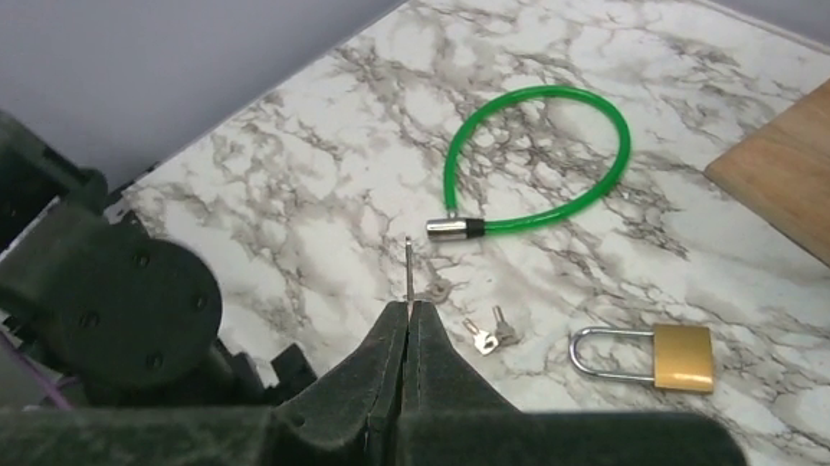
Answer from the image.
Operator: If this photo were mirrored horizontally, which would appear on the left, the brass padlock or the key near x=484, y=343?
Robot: the brass padlock
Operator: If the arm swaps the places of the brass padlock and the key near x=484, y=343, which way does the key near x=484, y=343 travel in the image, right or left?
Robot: right
